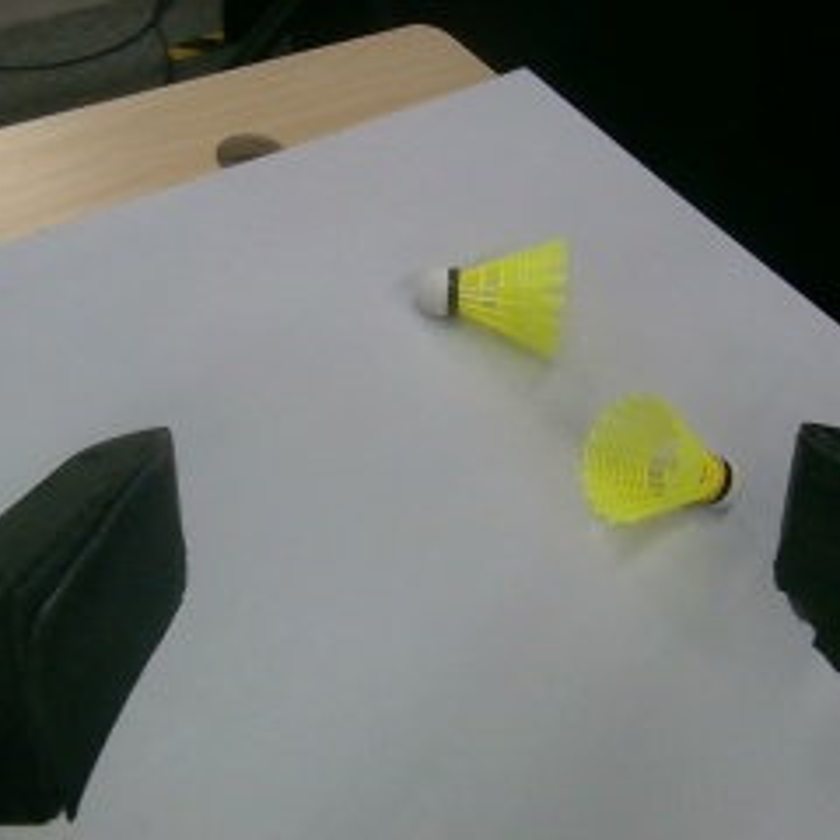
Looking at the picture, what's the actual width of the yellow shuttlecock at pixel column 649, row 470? 5.7 cm
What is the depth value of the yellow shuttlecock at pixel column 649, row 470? 39.3 cm
